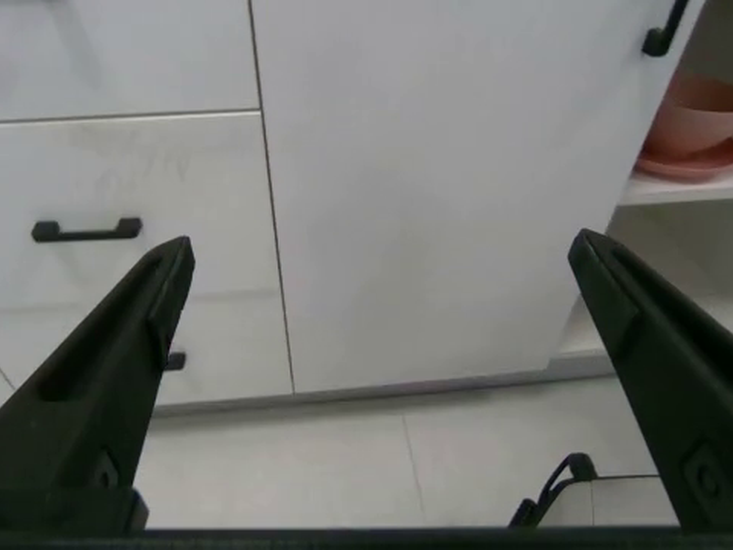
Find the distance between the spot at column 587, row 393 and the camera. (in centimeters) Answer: 86.2 cm.
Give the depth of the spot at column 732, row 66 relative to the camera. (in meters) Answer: 0.855 m.
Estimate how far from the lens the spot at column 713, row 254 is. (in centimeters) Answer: 90.3 cm.
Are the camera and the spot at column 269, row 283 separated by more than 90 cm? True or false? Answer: False.
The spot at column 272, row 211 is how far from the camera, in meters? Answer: 0.522 m.
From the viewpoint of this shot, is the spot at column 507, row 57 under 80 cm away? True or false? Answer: True.
